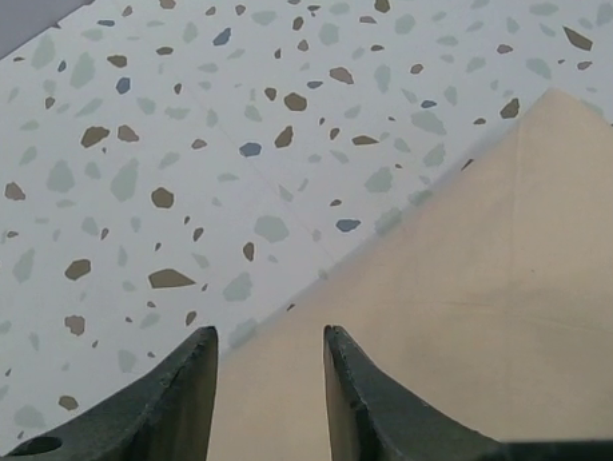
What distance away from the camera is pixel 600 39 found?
382mm

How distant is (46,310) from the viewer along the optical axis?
34.7 cm

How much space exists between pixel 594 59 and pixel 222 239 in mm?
294

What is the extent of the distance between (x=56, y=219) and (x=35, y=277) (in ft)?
0.144

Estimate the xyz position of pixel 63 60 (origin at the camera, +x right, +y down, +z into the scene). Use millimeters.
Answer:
(-200, -139, 428)

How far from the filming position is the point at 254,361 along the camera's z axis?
0.319 meters

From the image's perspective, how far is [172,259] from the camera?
1.152 ft

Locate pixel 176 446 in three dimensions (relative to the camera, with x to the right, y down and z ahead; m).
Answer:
(-0.023, 0.038, 0.089)

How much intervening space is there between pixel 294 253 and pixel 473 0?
9.60 inches

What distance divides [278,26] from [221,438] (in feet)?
1.012

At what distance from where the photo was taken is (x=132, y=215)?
0.367 meters

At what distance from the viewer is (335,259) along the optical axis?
34.0cm

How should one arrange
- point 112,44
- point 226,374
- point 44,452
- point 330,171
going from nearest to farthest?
1. point 44,452
2. point 226,374
3. point 330,171
4. point 112,44

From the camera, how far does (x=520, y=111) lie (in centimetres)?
36.7

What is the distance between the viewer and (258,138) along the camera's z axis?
1.247ft

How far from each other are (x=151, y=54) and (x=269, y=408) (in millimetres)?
291

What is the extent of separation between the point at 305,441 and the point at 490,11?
13.32 inches

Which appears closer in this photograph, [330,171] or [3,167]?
[330,171]

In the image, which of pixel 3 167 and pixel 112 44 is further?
pixel 112 44

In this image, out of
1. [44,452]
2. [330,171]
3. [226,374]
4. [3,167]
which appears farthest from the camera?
[3,167]

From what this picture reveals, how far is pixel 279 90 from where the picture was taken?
0.394 metres

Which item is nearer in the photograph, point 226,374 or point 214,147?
point 226,374

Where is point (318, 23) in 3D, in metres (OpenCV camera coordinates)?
(0.009, -0.162, 0.414)
